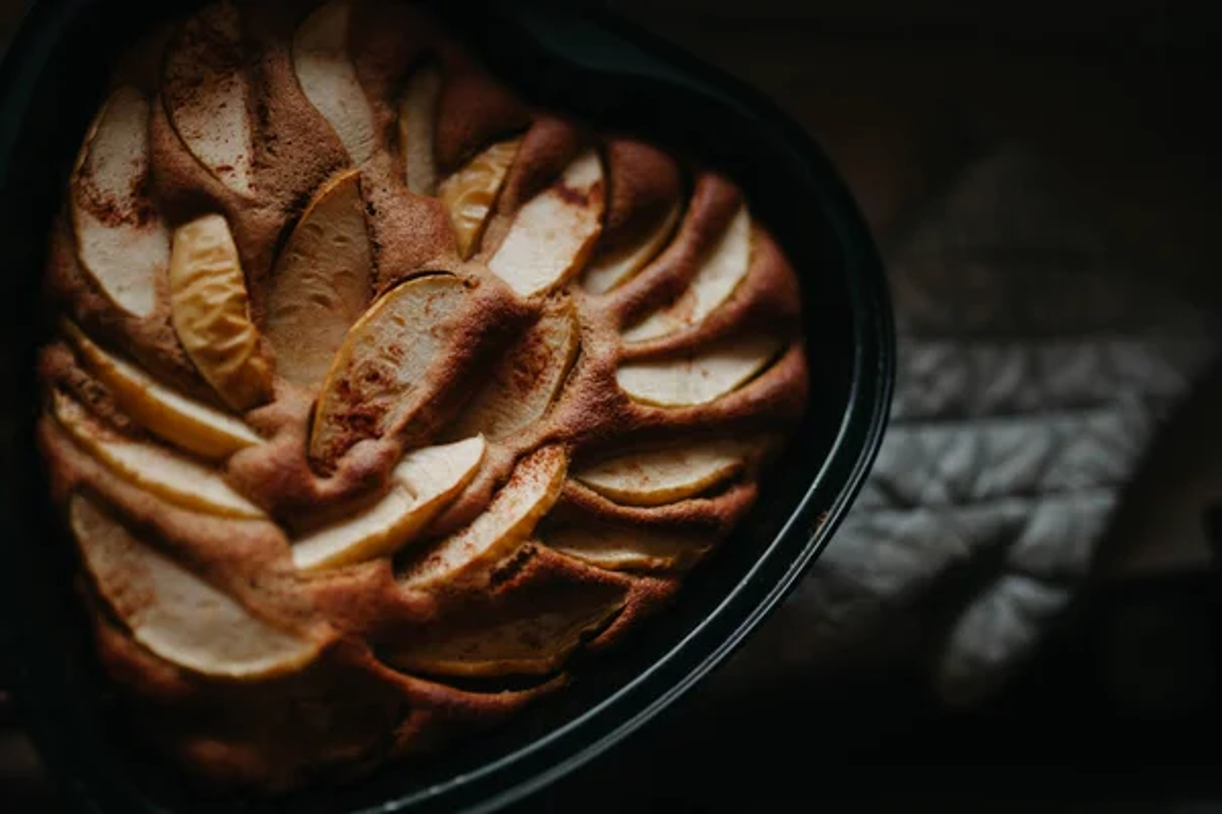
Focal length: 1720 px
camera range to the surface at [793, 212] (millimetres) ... 530
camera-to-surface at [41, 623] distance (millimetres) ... 426
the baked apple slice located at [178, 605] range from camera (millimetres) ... 433
